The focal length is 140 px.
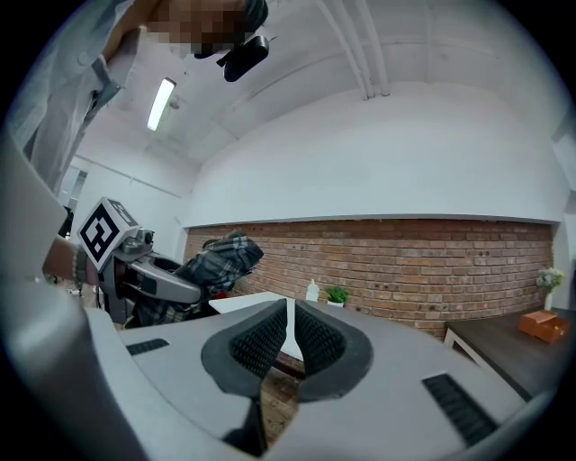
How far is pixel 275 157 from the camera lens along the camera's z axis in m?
1.510

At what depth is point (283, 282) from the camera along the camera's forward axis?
4.133 feet

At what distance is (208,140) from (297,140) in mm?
2318

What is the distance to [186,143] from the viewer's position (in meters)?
2.456

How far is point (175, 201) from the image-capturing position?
2915 mm

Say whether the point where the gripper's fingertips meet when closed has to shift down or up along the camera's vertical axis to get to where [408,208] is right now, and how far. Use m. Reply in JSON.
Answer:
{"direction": "up", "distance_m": 0.188}

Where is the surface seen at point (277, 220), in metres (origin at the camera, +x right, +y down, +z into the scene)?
(-0.109, -0.090, 1.306)

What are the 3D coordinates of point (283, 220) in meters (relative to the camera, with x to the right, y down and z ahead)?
(-0.047, -0.088, 1.275)

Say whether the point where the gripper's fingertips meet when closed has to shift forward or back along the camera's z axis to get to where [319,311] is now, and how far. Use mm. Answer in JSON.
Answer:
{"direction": "back", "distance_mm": 26}

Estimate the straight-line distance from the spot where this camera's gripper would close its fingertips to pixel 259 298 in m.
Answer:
1.200

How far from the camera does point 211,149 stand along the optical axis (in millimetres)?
2680

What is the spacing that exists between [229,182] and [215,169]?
982 millimetres

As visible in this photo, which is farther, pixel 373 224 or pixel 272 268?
pixel 272 268

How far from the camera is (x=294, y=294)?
3.825 ft

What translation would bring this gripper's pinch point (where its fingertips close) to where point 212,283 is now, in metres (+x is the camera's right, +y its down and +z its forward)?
(-0.121, 0.037, 0.096)

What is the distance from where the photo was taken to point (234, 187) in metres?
1.887

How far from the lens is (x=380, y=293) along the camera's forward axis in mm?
793

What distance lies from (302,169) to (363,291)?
3.804ft

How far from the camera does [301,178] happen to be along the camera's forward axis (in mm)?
1228

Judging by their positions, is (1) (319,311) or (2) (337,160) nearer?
(1) (319,311)

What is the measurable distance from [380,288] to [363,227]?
468mm

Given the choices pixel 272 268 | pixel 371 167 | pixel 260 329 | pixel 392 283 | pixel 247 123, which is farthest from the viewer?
pixel 247 123

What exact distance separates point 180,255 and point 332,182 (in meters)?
3.901

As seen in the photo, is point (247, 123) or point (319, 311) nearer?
point (319, 311)

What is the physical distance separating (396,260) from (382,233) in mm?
219

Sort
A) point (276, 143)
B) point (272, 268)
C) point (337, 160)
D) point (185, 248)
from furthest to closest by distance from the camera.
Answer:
point (185, 248), point (276, 143), point (272, 268), point (337, 160)

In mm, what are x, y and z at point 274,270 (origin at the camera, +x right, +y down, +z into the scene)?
(-153, 424, 1360)
